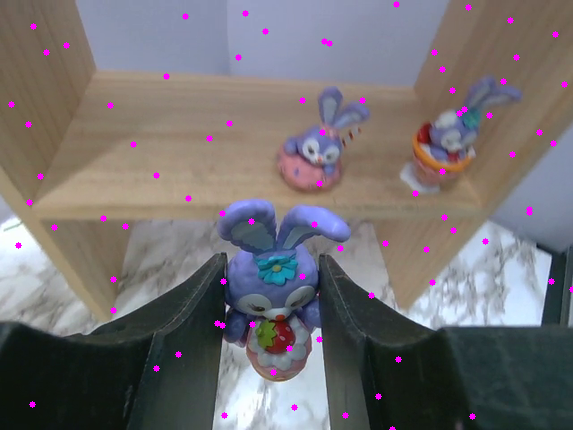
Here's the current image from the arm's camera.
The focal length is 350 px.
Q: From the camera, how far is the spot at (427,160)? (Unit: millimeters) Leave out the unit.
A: 282
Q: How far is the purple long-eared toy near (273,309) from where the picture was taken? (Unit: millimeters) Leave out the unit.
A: 127
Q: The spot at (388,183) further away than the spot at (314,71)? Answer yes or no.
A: No
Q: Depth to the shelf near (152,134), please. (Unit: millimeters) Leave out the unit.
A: 324
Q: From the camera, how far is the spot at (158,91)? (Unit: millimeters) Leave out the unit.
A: 369
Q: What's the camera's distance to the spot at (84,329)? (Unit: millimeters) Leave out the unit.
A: 415
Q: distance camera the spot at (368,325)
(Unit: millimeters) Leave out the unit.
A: 76
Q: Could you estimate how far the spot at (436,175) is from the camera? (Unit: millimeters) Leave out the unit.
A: 287
